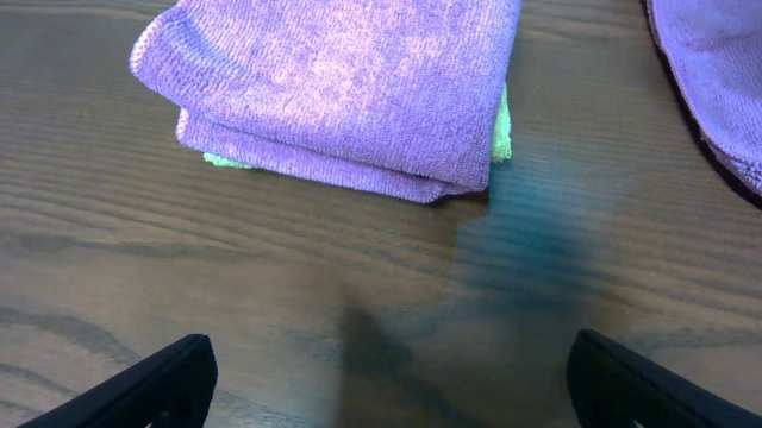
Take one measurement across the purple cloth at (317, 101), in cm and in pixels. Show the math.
Physical span ≈ 13.5 cm
Edge pixels: (172, 101), (499, 101)
Apparent span = 499 - 172 = 327 px
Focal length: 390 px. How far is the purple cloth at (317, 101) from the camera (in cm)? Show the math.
Distance = focal length × physical span / apparent span = 390 × 13.5 / 327 = 16.1 cm
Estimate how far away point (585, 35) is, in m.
0.253
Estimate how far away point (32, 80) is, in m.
0.289
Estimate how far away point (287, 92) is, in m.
0.154
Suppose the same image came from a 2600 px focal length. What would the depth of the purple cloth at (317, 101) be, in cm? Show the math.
Distance = focal length × physical span / apparent span = 2600 × 13.5 / 327 = 107.3 cm
